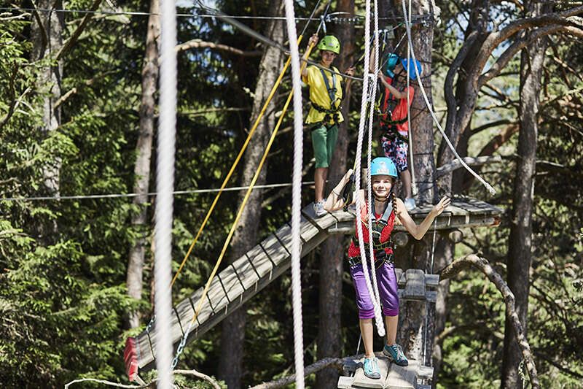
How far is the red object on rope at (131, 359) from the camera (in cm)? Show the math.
Opposite edges: (129, 337), (132, 381)
Physical size ≈ 38.1 cm
Size in the image = √((132 − 129)² + (381 − 337)²) = 44 px
Focal length ≈ 1450 px
Depth = focal length × physical size ÷ size in the image = 1450 × 38.1 ÷ 44 = 1255.6 cm
